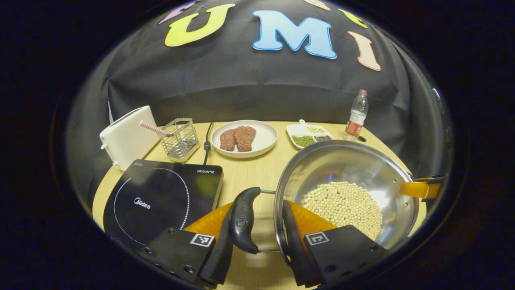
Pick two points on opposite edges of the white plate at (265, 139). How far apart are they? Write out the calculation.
Actual size ≈ 21.5 cm
Edges: (211, 139), (276, 139)
Size in pixels = 276 - 211 = 65 px
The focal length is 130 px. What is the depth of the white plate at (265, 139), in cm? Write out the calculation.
Distance = focal length × actual size / size in pixels = 130 × 21.5 / 65 = 43.0 cm
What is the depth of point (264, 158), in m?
0.348
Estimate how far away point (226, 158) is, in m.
0.350
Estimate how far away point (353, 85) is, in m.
0.428
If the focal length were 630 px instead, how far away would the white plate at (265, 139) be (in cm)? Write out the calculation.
Distance = focal length × actual size / size in pixels = 630 × 21.5 / 65 = 208.4 cm
